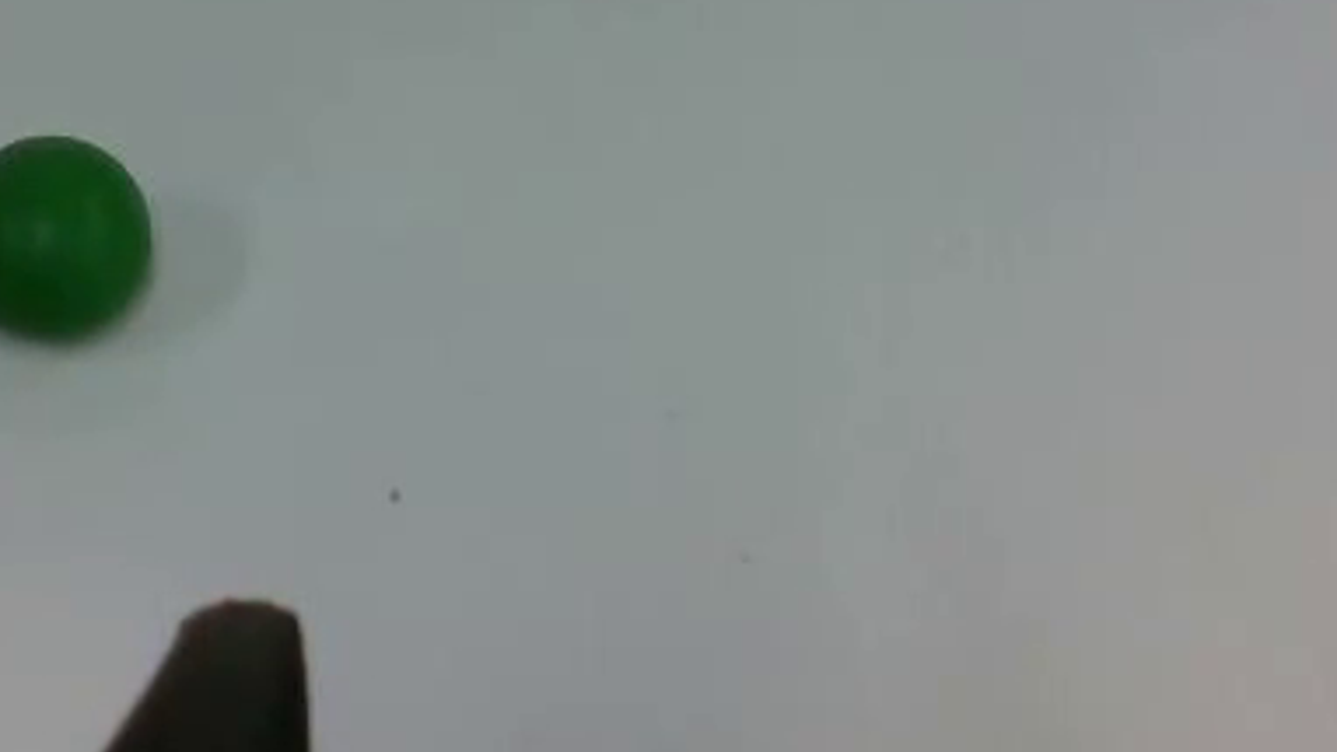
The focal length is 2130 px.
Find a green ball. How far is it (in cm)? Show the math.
Pixel: (50, 239)
Opposite edges: (49, 138), (49, 341)
Size in pixels = 341 − 138 = 203 px
Actual size ≈ 4.4 cm
Distance from the camera = focal length × actual size ÷ size in pixels = 2130 × 4.4 ÷ 203 = 46.2 cm
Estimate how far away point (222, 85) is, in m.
0.526
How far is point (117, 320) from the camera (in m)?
0.479
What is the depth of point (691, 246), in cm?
49.5
